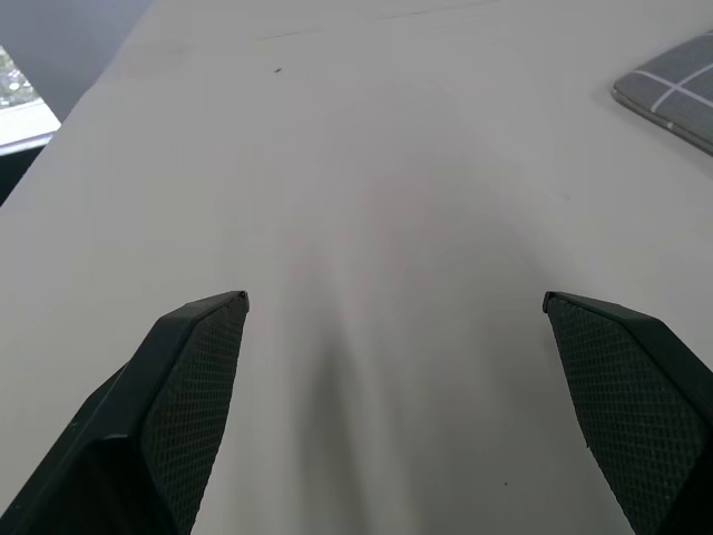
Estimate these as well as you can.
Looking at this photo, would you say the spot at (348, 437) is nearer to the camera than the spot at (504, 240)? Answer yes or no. yes
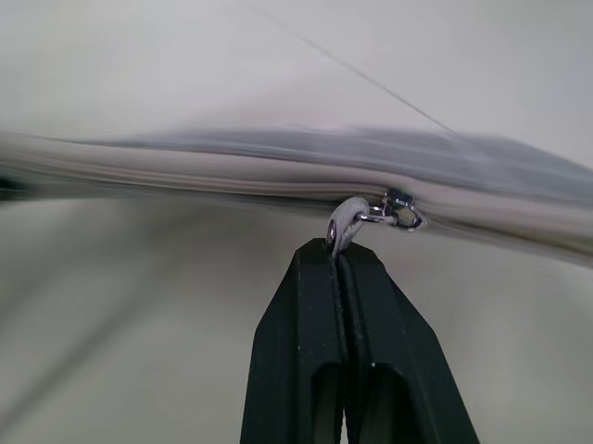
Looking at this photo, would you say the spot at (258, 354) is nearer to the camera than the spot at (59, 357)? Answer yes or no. yes
